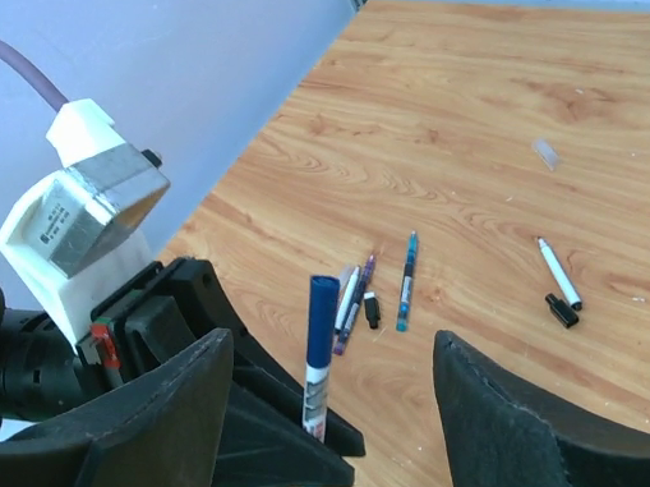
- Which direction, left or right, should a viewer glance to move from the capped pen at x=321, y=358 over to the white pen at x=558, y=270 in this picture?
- right
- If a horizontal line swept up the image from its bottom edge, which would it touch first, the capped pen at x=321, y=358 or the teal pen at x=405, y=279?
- the capped pen
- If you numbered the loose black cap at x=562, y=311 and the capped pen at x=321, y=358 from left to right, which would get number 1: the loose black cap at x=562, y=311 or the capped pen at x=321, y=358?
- the capped pen
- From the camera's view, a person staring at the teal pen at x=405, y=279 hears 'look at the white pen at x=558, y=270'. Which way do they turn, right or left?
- right
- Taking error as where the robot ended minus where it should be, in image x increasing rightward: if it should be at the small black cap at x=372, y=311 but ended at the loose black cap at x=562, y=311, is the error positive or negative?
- positive
